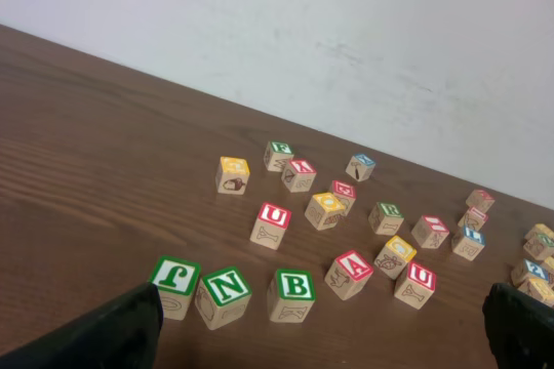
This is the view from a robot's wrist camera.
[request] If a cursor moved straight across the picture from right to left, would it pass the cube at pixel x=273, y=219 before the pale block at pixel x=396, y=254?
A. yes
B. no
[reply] B.
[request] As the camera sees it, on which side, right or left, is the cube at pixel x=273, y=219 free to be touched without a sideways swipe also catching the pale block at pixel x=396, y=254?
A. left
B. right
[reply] A.
